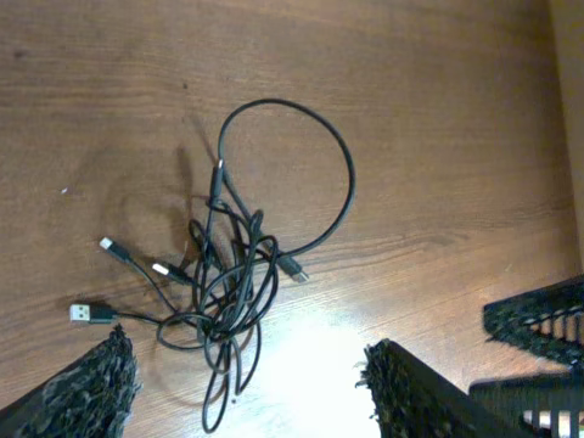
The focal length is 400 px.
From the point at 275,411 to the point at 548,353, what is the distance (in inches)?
9.99

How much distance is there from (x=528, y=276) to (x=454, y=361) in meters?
0.24

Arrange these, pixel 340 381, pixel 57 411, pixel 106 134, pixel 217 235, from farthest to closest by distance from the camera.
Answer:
pixel 340 381 → pixel 217 235 → pixel 106 134 → pixel 57 411

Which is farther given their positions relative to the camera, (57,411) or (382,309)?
(382,309)

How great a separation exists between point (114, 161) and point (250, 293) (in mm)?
160

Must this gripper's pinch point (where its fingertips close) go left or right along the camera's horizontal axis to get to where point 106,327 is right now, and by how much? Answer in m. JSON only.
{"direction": "left", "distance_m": 0.133}

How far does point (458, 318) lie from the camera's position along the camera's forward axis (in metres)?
0.55

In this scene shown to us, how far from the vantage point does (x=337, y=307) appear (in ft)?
1.40

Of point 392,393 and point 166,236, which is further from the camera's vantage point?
point 166,236

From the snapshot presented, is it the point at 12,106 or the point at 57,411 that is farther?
the point at 12,106

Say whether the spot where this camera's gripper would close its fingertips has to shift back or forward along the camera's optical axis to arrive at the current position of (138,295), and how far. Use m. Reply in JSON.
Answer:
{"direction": "forward", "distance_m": 0.209}

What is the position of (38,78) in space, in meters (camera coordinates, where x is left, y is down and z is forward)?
(0.184, -0.102, 0.271)

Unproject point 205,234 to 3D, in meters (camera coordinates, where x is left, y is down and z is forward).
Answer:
(0.076, 0.013, 0.338)

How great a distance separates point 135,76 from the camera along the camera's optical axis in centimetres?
31.3

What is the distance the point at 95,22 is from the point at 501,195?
60.1cm

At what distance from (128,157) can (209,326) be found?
154mm

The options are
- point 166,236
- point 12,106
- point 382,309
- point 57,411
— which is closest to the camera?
point 57,411

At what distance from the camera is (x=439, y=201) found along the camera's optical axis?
544mm

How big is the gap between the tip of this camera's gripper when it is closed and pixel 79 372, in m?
0.04

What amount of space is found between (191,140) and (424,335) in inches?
14.64

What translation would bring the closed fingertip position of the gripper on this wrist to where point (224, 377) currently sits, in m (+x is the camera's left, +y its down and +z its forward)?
(0.051, 0.106, 0.249)

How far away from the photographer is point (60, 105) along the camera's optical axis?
0.914ft

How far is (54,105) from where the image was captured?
0.28 m

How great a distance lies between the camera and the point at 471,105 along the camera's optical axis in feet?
1.98

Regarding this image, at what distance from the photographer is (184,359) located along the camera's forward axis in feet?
1.06

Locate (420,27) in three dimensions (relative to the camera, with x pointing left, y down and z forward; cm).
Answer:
(-17.2, -25.8, 54.4)

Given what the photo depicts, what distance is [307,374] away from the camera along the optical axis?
398 millimetres
